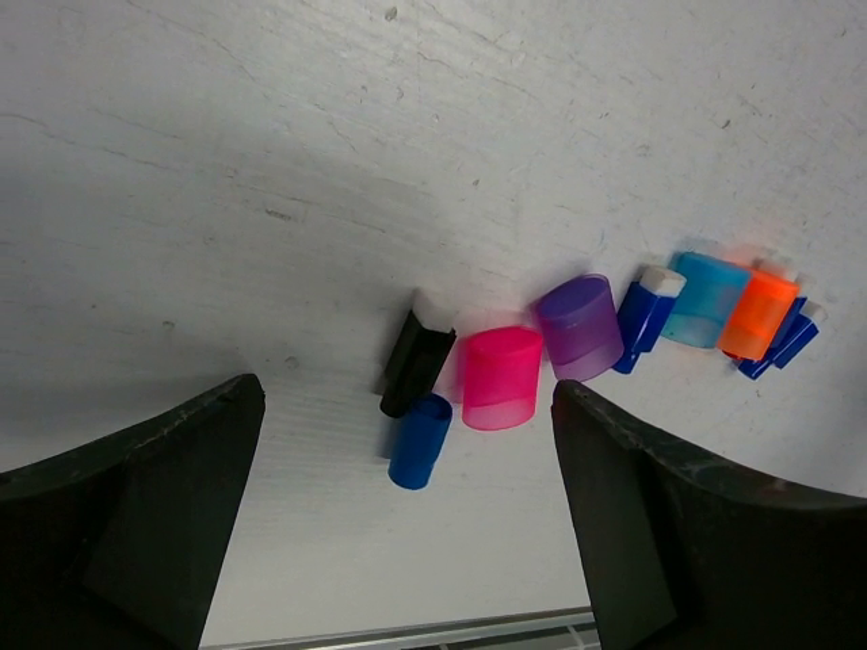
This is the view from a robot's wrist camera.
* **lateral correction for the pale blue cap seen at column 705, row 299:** Right by 10.5 cm.
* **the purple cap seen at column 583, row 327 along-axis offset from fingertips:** 2.7 cm.
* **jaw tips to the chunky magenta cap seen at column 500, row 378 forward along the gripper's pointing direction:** 1.4 cm.
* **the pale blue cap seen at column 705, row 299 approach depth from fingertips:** 4.7 cm.
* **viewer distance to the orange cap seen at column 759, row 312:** 19.4 cm.
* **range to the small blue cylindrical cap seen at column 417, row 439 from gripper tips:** 2.9 cm.
